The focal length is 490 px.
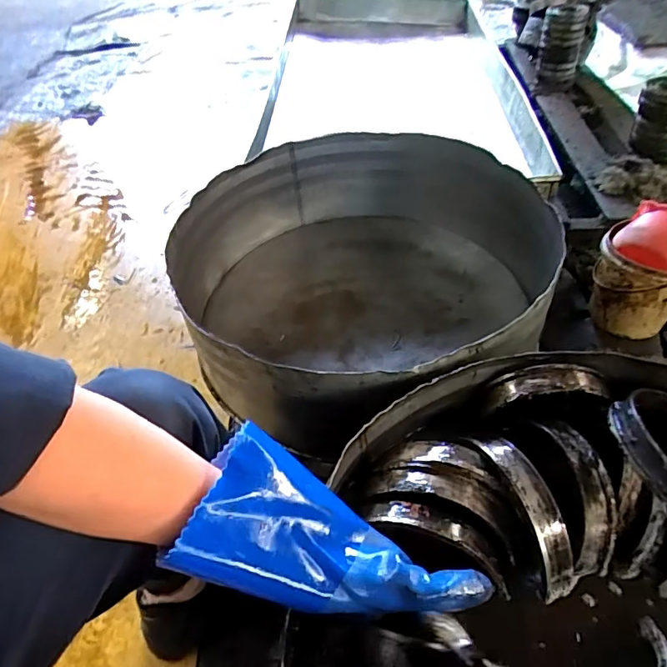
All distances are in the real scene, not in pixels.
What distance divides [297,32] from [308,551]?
212.2 cm

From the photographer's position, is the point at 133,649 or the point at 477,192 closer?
the point at 133,649

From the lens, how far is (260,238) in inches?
40.09

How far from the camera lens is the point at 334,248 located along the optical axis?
1.03 metres

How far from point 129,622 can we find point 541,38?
1690mm

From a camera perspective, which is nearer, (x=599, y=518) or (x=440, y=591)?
(x=440, y=591)

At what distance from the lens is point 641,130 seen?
3.762 feet

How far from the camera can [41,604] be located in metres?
0.36

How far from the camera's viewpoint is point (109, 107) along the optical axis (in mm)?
2079

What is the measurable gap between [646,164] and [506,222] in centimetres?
45.2

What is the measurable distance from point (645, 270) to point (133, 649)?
1.00 meters

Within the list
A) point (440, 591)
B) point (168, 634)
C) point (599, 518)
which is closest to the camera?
point (440, 591)

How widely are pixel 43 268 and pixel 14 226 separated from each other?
0.759 ft

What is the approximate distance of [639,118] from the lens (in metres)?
1.15

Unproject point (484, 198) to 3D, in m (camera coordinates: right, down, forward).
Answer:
(0.274, -0.245, 0.889)

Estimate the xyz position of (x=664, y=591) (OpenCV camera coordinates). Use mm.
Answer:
(296, 230, 439)

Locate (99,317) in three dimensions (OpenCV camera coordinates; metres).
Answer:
(-0.577, -0.040, 1.213)

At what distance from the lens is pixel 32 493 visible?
30.4cm

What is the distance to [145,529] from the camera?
12.91 inches

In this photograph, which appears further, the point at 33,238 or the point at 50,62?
the point at 50,62

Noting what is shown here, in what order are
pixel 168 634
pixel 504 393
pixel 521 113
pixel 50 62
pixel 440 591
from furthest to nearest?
pixel 50 62
pixel 521 113
pixel 168 634
pixel 504 393
pixel 440 591

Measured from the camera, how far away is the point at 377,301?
0.90 m

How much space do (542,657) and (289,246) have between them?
2.679 feet
